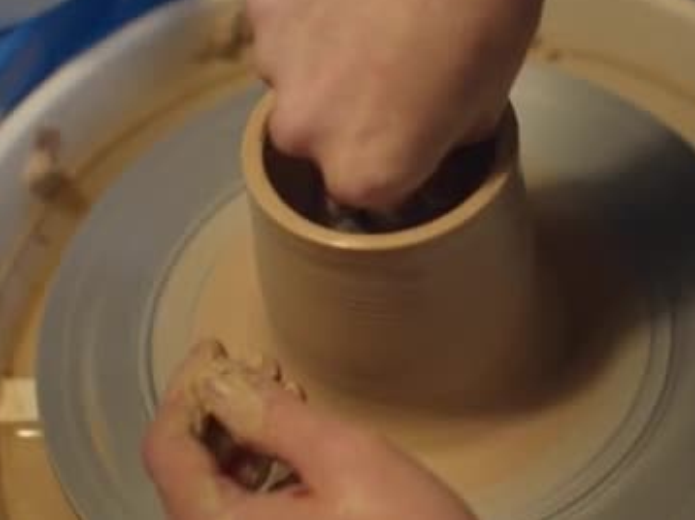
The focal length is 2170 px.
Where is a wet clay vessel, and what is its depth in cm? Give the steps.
Pixel: (404, 284)
Endpoints: (253, 229), (548, 338)
Apparent size = sqrt((548 - 253)**2 + (338 - 229)**2) = 314 px
Physical size ~ 12.5 cm
Depth = focal length * physical size / apparent size = 2170 * 12.5 / 314 = 86.4 cm
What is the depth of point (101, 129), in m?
1.109
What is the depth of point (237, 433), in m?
0.777
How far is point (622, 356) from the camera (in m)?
0.940
